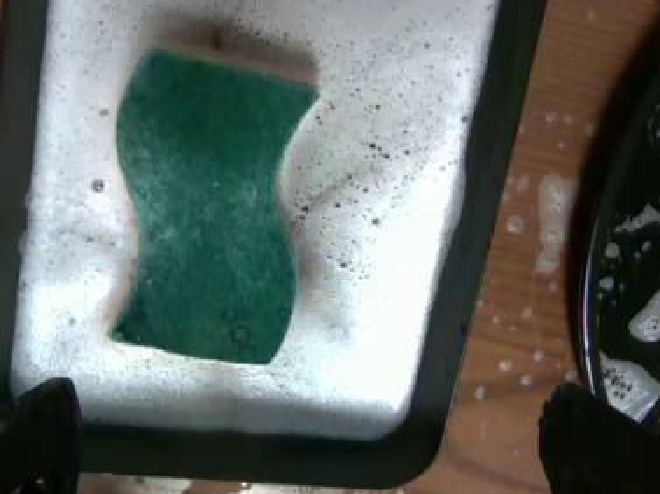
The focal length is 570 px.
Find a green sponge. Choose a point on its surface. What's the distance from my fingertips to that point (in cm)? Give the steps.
Where the fingertips would meet: at (306, 412), depth ≈ 9.5 cm
Green sponge: at (214, 211), depth ≈ 21.8 cm
Ahead = object depth - fingertip depth = 21.8 - 9.5 = 12.3 cm
Right of the fingertips ≈ -3.6 cm
Down from the fingertips ≈ -3.4 cm
Straight-line distance = sqrt(ahead^2 + right^2 + down^2) = sqrt(12.3^2 + (-3.6)^2 + (-3.4)^2) = 13.3 cm
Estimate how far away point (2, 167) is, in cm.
21.4
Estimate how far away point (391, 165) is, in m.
0.246
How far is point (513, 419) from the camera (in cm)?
29.5
